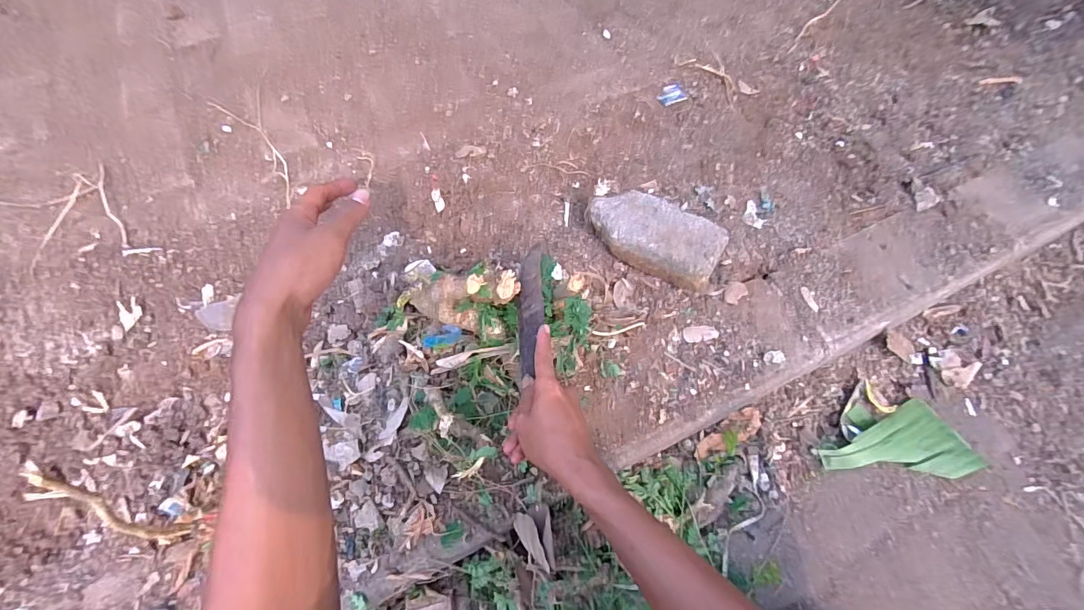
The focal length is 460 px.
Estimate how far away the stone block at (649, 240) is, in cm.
69.8
